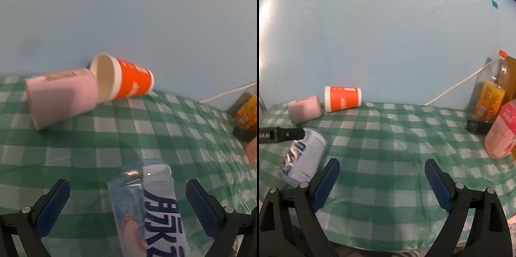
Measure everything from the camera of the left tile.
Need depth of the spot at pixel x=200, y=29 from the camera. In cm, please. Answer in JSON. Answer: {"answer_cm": 22.0}
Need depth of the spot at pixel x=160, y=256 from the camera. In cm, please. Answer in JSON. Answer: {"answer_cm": 7.6}
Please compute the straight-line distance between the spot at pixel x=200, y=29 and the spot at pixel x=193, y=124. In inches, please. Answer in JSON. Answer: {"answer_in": 9.1}
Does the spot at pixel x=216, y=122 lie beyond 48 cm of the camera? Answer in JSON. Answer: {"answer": false}
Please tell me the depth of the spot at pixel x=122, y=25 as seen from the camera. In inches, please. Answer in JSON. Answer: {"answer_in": 8.4}
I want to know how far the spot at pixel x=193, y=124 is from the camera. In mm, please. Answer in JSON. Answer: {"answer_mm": 316}
